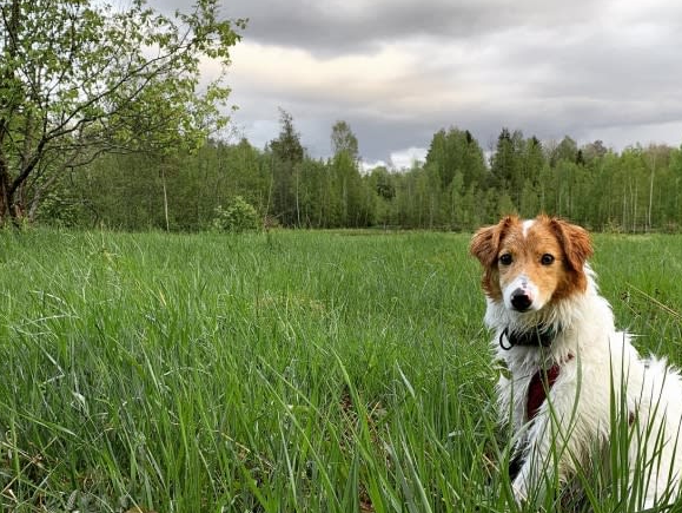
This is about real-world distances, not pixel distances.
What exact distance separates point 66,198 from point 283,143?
50.7m

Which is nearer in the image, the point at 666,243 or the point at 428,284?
the point at 428,284

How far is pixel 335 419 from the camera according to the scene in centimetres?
217

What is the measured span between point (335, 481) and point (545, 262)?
200 centimetres

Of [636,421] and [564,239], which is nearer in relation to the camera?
[636,421]

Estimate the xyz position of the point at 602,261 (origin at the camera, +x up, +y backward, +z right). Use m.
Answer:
(-0.09, -8.35, 4.61)

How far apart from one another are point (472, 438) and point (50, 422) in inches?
68.9

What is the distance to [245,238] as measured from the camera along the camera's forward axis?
34.3ft

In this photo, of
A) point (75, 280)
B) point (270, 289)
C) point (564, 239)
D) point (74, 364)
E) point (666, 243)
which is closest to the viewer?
point (74, 364)

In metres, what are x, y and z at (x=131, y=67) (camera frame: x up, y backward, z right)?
(4.21, -11.58, -4.70)

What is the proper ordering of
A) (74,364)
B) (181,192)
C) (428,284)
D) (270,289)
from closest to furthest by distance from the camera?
(74,364) < (270,289) < (428,284) < (181,192)

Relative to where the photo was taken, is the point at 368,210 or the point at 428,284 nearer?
the point at 428,284

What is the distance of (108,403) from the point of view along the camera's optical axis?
6.73 feet

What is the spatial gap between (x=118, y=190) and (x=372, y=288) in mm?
33134

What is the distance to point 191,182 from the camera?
42778 mm

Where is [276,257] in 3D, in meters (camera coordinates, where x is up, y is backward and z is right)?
(-0.04, -7.91, -1.03)

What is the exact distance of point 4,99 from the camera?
1008cm

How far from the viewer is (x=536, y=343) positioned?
9.19 ft

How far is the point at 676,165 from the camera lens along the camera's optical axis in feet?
190

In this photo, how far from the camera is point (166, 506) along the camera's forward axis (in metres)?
1.57

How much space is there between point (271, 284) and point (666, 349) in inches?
147

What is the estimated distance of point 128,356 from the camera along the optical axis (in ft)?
7.80

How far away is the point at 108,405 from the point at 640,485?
2.01 m
